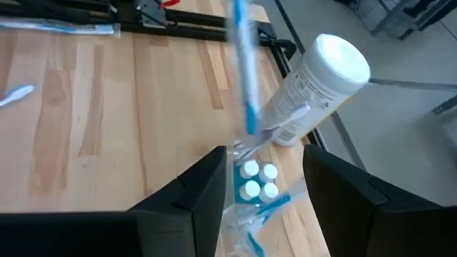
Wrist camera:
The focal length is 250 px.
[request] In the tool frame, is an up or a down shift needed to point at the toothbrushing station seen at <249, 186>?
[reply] Down
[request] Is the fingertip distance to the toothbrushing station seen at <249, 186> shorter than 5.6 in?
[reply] Nope
